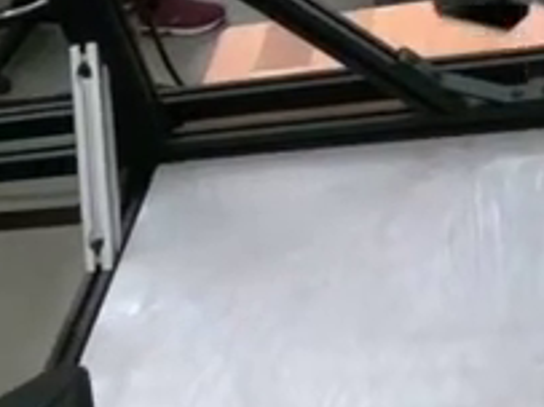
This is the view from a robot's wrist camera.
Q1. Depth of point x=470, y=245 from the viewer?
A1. 51.8cm

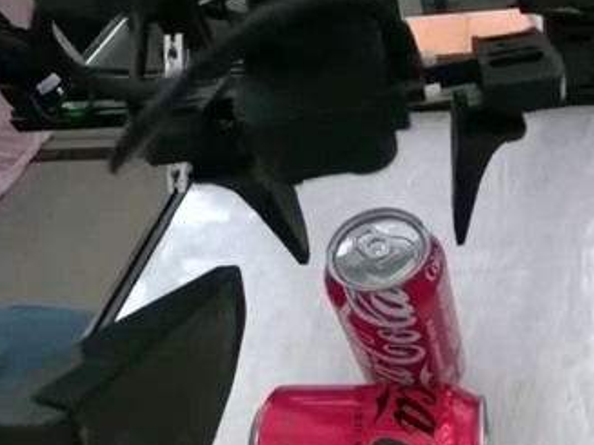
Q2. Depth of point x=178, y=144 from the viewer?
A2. 25.5cm

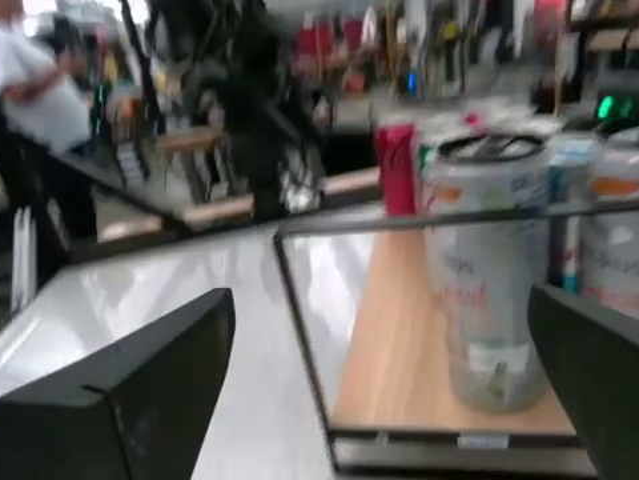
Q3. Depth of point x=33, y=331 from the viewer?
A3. 56.5cm

